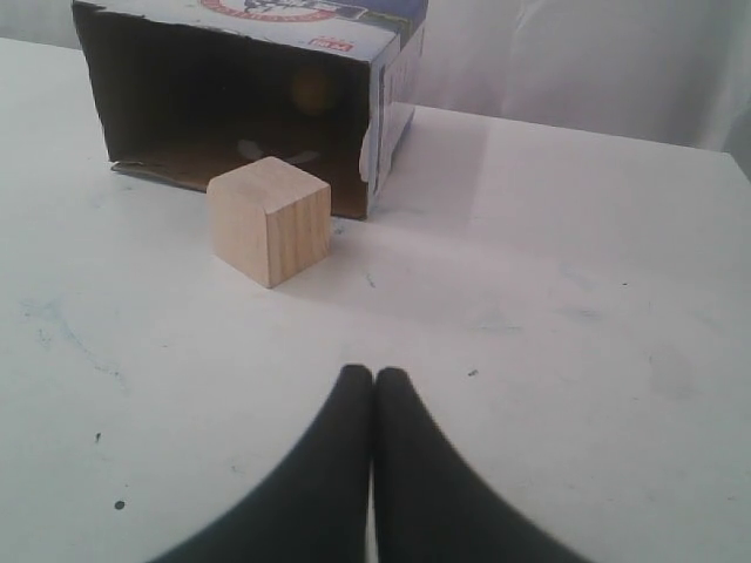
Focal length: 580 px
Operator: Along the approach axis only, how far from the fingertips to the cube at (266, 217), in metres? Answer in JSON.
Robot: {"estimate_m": 0.250}
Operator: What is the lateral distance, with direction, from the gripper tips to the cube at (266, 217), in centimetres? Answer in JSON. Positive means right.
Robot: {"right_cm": -6.4}
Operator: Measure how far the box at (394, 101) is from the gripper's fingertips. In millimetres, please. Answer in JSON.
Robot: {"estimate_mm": 422}
